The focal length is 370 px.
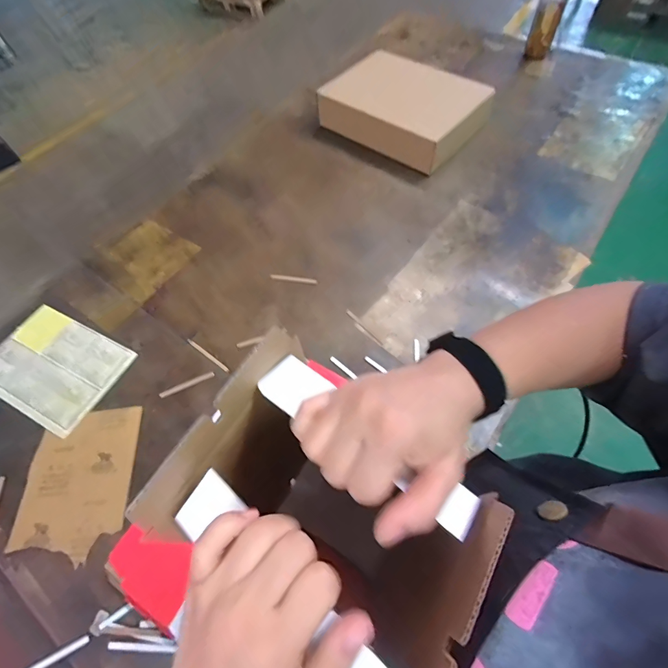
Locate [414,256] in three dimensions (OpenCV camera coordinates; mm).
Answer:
(166, -157, 752)

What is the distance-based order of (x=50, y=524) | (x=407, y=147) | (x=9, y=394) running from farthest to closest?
(x=407, y=147), (x=9, y=394), (x=50, y=524)

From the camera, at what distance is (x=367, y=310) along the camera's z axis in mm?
699

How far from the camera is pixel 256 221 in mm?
818

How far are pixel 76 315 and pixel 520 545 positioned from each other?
81.6 cm

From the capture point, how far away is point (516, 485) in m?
0.255

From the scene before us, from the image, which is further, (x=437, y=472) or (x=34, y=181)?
(x=34, y=181)

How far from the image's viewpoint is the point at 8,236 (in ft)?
5.967

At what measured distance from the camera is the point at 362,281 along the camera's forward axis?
0.738 metres

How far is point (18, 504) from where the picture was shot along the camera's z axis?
0.557 meters

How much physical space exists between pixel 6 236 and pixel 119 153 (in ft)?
2.388

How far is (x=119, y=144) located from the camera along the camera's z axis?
6.880 feet

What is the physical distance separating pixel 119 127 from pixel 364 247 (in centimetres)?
209.3

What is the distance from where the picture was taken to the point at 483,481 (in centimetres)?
28.8

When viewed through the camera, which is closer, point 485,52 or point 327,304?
point 327,304

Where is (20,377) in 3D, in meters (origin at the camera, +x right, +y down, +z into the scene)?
(-0.568, 0.079, 0.663)

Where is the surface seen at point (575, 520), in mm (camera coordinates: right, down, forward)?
(131, 101, 199)

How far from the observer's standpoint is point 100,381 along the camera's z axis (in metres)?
0.654

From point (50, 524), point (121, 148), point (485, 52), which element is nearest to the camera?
point (50, 524)

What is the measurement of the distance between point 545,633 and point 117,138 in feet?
8.677

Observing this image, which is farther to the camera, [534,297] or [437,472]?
[534,297]

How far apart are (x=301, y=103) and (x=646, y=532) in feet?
3.954

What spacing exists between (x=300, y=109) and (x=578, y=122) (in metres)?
0.727
